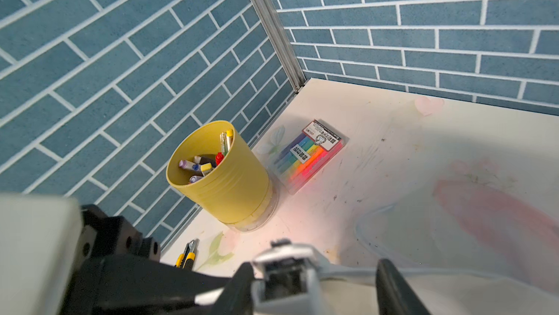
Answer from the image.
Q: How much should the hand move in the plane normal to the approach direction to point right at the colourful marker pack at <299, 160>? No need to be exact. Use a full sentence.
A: The alignment correction needed for the colourful marker pack at <299, 160> in the gripper's own frame is 0.02 meters left and 0.19 meters down.
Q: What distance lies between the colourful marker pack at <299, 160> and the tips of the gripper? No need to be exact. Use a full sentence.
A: The distance from the fingertips to the colourful marker pack at <299, 160> is 0.41 meters.
